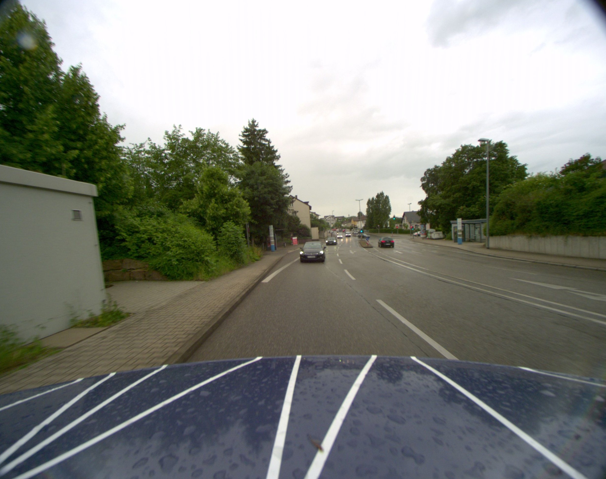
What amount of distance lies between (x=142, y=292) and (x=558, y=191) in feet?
77.2

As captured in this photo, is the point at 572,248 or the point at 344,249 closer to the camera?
the point at 572,248

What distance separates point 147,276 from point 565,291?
1358cm

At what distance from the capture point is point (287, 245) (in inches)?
1461

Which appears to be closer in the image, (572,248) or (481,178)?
(572,248)

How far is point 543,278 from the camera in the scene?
872 cm

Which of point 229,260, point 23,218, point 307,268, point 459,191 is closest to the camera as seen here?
point 23,218

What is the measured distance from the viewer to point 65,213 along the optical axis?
411 centimetres

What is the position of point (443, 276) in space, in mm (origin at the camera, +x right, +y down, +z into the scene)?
(5939, 1576, 9553)

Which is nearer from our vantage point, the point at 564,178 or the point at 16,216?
the point at 16,216

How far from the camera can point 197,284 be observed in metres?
8.41

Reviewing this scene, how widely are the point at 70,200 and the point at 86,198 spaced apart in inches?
12.9

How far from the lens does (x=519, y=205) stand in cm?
1689

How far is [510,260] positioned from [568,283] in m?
8.73

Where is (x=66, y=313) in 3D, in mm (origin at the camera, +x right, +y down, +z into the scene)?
(-4307, 1341, 3945)

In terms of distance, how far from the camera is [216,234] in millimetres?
14405

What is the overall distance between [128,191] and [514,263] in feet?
65.9

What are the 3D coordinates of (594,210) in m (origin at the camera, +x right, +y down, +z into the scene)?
(15.55, -1.51, 12.25)

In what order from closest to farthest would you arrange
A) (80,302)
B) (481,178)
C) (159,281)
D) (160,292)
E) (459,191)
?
(80,302)
(160,292)
(159,281)
(481,178)
(459,191)

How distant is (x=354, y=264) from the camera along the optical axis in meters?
14.3

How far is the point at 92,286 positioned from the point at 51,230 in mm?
1316

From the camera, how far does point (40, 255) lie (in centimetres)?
365

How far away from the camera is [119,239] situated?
8779 millimetres
